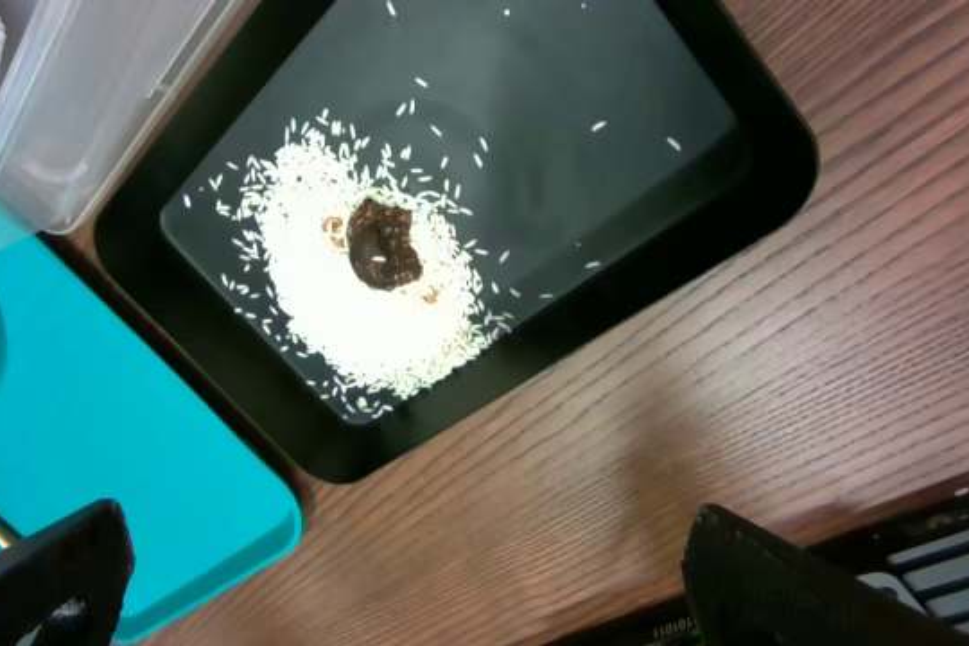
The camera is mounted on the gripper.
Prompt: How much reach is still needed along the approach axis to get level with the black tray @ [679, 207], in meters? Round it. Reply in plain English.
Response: Along where the gripper points, the separation between its tips and the black tray @ [679, 207] is 0.17 meters.

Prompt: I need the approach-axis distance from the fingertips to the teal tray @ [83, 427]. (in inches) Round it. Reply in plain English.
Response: The teal tray @ [83, 427] lies ahead of the gripper tips, along the gripper axis, by 10 inches.

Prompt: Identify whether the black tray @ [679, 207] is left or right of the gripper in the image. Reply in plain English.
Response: Relative to my fingers, the black tray @ [679, 207] is on my right.

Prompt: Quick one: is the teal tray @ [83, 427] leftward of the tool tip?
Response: yes

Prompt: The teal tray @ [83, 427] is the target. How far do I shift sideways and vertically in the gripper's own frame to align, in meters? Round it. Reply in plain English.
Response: To line the gripper up with the teal tray @ [83, 427] in its own frame, it should move 0.23 meters to the left and 0.17 meters down.

